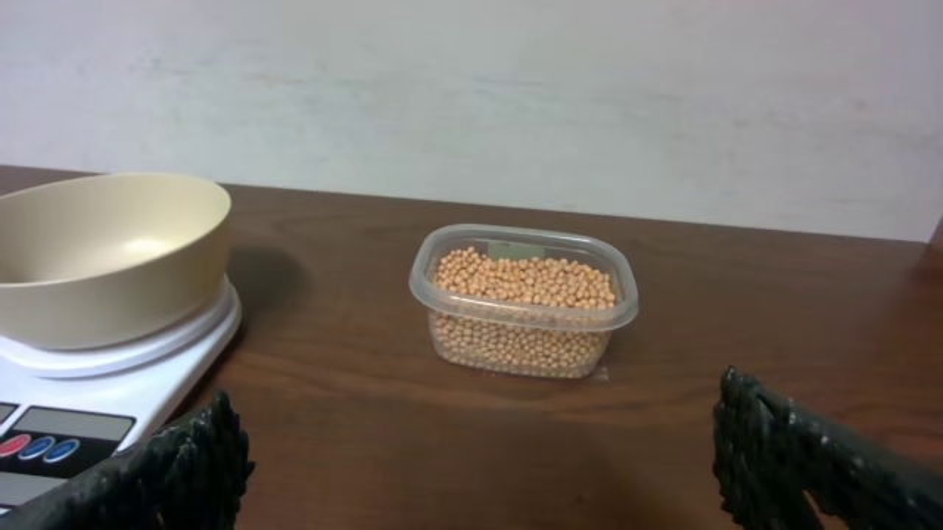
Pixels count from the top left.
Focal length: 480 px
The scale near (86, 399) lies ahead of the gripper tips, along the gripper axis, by 14.9 centimeters.
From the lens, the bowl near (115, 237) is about 38.2 centimeters away.
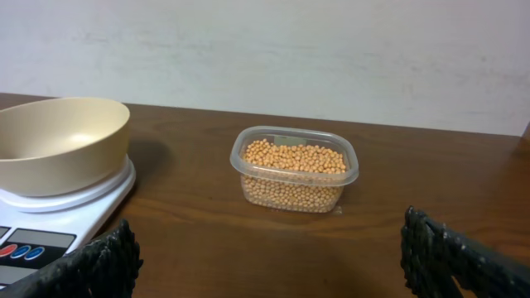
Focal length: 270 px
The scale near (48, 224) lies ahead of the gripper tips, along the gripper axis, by 14.9 centimeters.
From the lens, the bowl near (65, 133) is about 38.2 centimeters away.
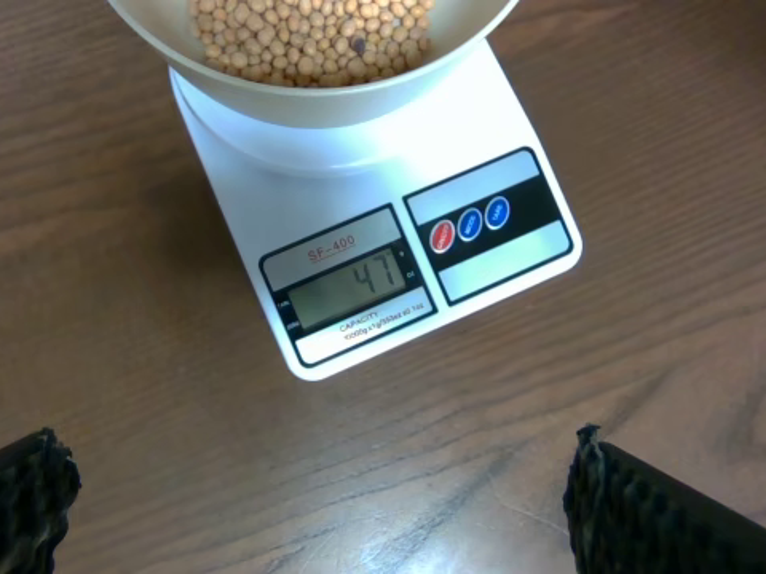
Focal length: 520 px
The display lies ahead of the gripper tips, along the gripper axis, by 14.7 centimeters.
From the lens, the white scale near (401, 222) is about 24.3 centimeters away.
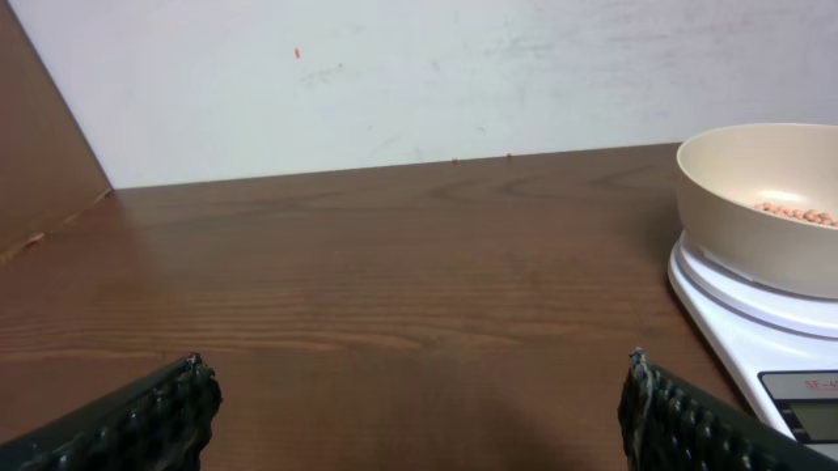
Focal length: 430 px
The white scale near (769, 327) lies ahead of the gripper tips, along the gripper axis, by 14.7 centimeters.
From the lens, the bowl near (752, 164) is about 35.3 centimeters away.
